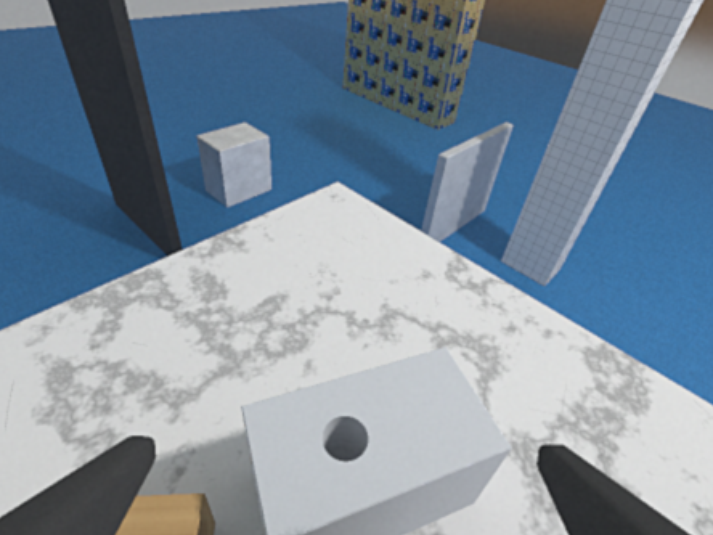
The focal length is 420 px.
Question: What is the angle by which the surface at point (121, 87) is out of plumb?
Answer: 0°.

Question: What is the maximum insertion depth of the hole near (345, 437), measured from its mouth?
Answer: 2.5 cm.

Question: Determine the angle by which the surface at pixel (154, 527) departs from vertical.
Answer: 90°.

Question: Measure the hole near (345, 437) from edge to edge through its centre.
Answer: 1.7 cm.

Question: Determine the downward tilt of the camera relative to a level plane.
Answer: 42°.

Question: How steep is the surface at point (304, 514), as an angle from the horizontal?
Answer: 0°.

